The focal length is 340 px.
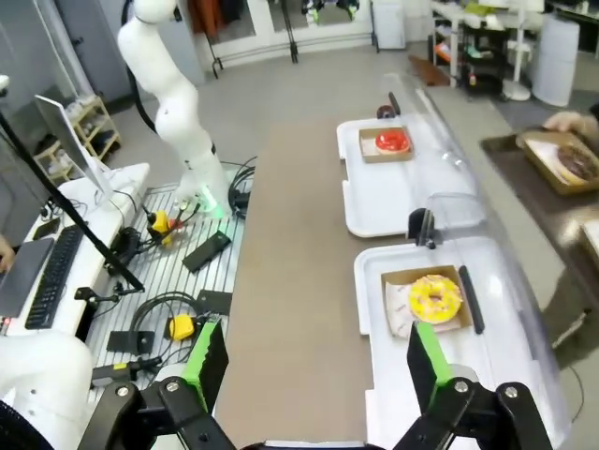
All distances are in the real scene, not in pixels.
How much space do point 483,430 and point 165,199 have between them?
4.074 ft

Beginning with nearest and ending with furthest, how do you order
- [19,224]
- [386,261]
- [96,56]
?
1. [386,261]
2. [19,224]
3. [96,56]

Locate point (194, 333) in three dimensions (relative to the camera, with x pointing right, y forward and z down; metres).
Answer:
(-0.260, 0.783, 0.248)

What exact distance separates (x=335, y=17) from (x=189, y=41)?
1.715 meters

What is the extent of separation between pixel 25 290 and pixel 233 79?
3.400m

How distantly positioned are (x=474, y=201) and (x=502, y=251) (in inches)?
4.13

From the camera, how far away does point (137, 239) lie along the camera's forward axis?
1.023 m

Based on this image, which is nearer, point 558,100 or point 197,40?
point 558,100

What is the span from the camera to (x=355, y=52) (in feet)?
11.808

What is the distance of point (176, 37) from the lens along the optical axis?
3177 mm

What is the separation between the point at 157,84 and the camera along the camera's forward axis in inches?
30.85

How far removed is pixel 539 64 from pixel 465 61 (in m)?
0.760

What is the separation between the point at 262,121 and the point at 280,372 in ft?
8.410

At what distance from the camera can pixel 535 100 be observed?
98.81 inches

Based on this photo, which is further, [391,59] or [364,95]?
[391,59]

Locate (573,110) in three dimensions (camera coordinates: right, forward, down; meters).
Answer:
(2.598, 2.329, -1.156)

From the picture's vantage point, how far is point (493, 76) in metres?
2.604

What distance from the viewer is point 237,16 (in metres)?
3.460

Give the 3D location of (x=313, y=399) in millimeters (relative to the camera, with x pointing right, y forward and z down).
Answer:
(21, 514, 276)

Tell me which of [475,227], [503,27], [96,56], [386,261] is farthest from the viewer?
[96,56]

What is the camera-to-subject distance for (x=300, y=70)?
11.232ft

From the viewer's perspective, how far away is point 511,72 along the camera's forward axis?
2.489 metres

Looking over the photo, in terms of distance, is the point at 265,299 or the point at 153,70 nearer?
the point at 265,299
